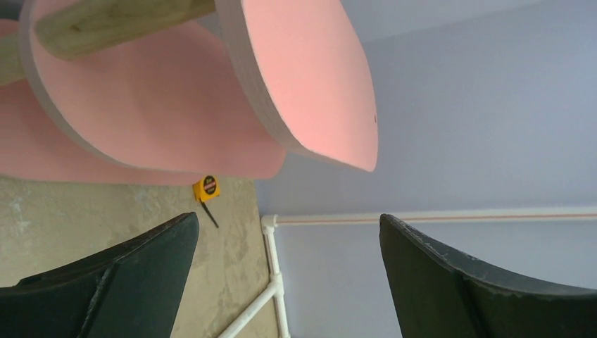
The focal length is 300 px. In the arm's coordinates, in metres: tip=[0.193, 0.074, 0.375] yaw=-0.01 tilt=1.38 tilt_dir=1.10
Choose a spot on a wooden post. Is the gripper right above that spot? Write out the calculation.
Wooden post: at (93, 24)
Spot straight below the gripper: (66, 225)
Offset right in the image ≈ -0.038 m, ignoring height (the point only appears right of the landing spot because of the viewpoint)
Offset up in the image ≈ 0.121 m
Image right, in the arm's axes = (cos(yaw), sin(yaw)) = (cos(-0.01), sin(-0.01)) = (1.000, -0.010)
Image up, in the arm's axes = (-sin(yaw), cos(yaw)) = (0.010, 1.000)
Move = offset right · image right + offset up · image up = -0.038 · (1.000, -0.010) + 0.121 · (0.010, 1.000) = (-0.037, 0.121) m
Goal = tip + move = (0.193, 0.074) + (-0.037, 0.121) = (0.156, 0.195) m
Distance to move = √((-0.037)² + 0.121²) = 0.127 m
Lined up (within 0.02 m)? 0.127 ≥ 0.02, so no
